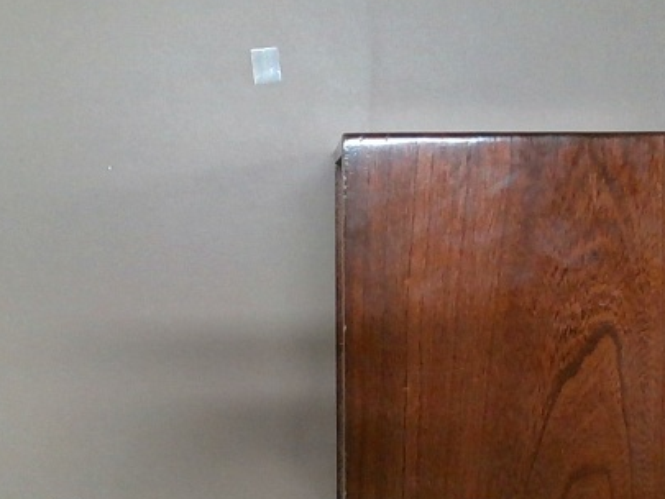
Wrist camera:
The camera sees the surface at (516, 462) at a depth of 39 centimeters.
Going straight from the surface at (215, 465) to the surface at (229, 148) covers 30 centimeters.
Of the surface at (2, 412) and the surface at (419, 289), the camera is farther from the surface at (2, 412).
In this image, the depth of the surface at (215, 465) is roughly 59 centimeters.
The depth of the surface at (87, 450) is 59 centimeters.
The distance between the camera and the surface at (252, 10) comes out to 55 centimeters.
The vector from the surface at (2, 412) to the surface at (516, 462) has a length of 47 centimeters.
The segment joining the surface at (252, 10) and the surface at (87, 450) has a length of 43 centimeters.
